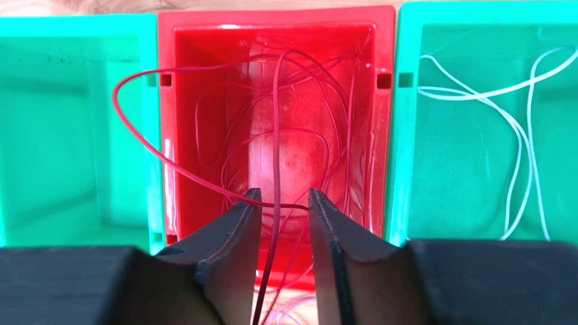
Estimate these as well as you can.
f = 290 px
Looking down the gripper's axis, how far ahead of the tips is the red plastic bin at [272, 15]?
Answer:
0.064 meters in the pointing direction.
Which direction and how far sideways to align the fingertips with the red plastic bin at [272, 15]?
Answer:
Maybe 0.006 meters left.
